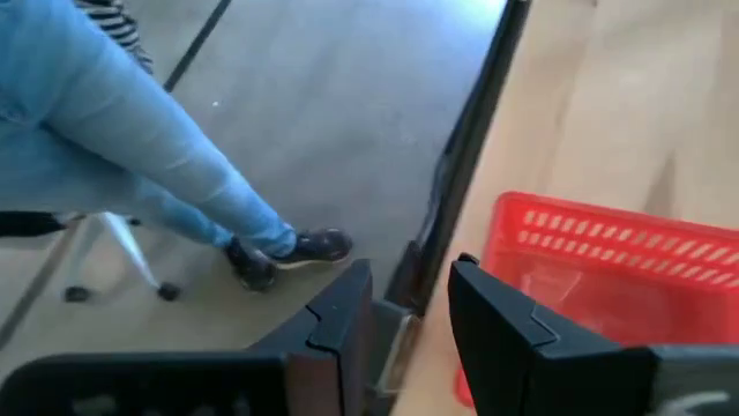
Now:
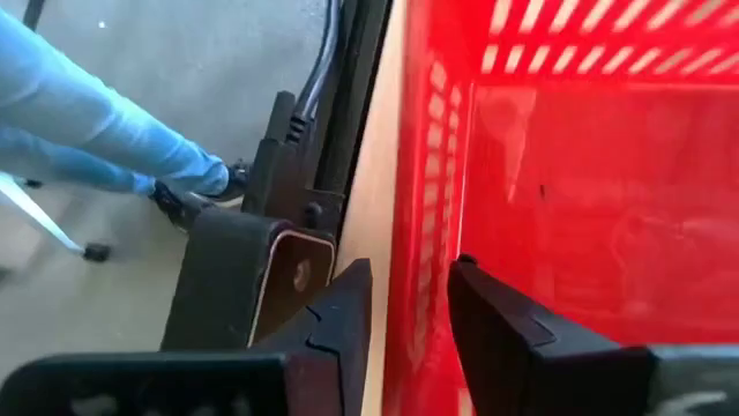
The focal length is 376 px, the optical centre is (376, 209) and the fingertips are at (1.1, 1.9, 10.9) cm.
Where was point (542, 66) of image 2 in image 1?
[561, 248]
